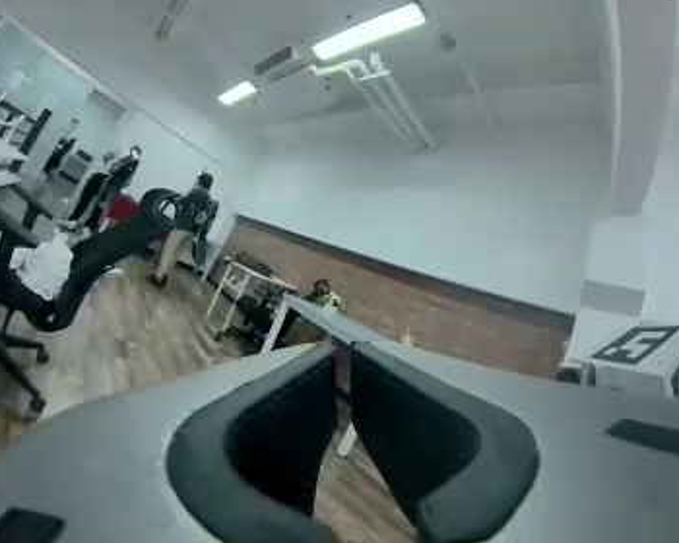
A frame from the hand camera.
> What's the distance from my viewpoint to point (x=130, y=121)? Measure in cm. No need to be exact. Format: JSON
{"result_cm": 375}
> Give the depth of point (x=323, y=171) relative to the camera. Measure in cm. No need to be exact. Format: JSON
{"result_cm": 399}
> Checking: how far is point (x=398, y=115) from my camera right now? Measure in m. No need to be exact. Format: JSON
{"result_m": 2.58}
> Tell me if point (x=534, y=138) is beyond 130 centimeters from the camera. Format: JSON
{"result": true}
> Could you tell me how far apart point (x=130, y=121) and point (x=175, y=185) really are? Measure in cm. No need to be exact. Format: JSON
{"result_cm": 134}
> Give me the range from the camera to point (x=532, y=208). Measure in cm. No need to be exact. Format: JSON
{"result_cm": 216}
